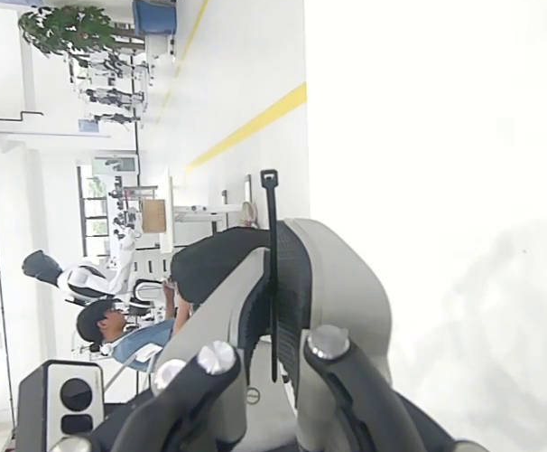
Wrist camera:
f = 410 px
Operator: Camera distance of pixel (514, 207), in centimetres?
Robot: approximately 26.1 cm
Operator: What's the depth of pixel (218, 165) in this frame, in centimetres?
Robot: approximately 371.3 cm
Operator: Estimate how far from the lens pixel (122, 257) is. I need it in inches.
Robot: approximately 118.4 in
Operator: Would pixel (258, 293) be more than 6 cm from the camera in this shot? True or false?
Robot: true
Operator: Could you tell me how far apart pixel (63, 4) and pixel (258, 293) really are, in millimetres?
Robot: approximately 6118 mm
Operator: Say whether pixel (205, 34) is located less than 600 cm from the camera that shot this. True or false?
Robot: true
